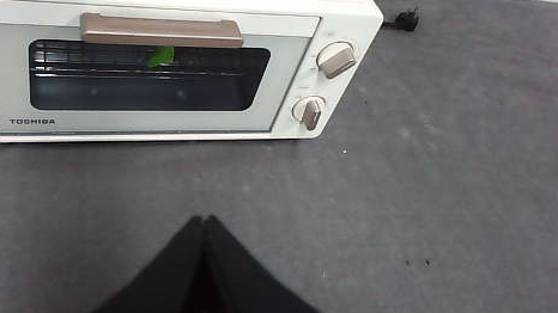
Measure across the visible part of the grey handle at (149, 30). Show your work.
True size ≈ 13.2 cm
Endpoints: (81, 27), (241, 36)
Apparent size = sqrt((241 - 81)^2 + (36 - 27)^2) = 160 px
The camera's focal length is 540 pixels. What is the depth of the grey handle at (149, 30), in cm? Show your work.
Depth = focal length * true size / apparent size = 540 * 13.2 / 160 = 44.5 cm
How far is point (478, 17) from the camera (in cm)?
96.9
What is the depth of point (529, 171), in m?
0.71
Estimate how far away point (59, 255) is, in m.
0.50
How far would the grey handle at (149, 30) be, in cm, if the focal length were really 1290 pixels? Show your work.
Depth = focal length * true size / apparent size = 1290 * 13.2 / 160 = 106.4 cm
